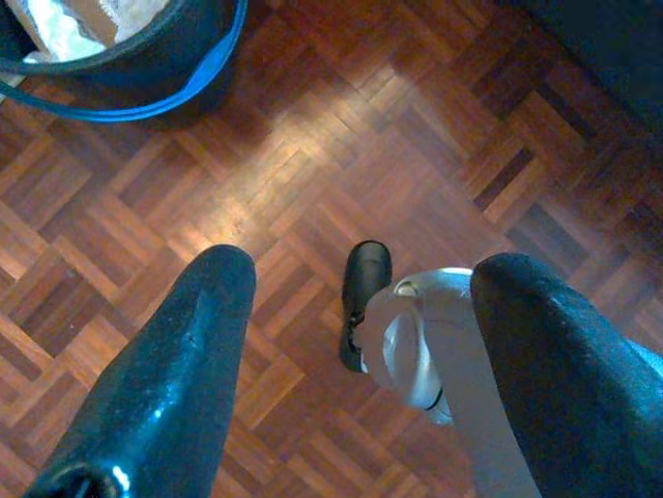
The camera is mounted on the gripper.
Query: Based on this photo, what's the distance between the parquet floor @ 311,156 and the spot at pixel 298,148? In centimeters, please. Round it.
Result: Around 2 cm.
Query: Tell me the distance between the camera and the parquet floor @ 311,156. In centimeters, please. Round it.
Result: Around 64 cm.
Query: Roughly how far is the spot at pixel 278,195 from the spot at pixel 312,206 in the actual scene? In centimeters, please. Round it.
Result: Around 6 cm.
